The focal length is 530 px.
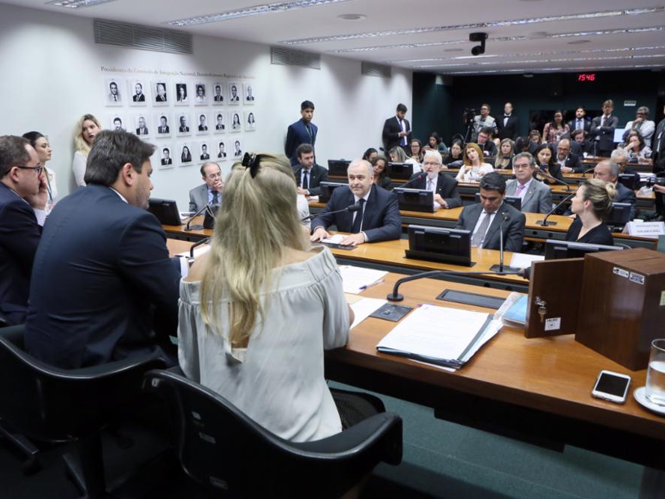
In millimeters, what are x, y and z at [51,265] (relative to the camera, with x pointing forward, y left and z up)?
(1727, 916, -51)

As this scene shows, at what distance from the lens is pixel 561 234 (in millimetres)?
4228

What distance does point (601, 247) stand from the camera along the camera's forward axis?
243cm

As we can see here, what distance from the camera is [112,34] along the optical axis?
20.0ft

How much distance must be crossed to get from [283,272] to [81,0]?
16.0ft

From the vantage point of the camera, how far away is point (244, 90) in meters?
8.12

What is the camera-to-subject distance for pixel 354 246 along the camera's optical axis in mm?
3541

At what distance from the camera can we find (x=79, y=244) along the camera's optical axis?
170 centimetres

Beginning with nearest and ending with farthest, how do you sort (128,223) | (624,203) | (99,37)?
(128,223), (624,203), (99,37)

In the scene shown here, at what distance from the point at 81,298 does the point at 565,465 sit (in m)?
2.07

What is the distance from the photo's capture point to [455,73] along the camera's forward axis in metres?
16.5

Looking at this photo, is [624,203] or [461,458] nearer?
[461,458]

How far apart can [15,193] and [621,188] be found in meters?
4.89

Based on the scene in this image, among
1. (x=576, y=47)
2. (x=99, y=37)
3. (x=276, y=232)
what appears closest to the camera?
(x=276, y=232)

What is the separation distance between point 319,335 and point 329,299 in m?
0.10

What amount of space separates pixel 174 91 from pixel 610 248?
19.8ft

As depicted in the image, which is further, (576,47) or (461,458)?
(576,47)

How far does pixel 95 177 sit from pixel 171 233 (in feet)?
8.15

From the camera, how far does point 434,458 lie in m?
2.36

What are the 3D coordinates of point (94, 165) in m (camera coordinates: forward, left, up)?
(1.90, 0.85, 0.30)

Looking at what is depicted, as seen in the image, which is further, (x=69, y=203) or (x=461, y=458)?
(x=461, y=458)

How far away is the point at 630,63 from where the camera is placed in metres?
13.2

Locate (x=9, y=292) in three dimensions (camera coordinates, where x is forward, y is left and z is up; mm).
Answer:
(2319, 1418, -187)
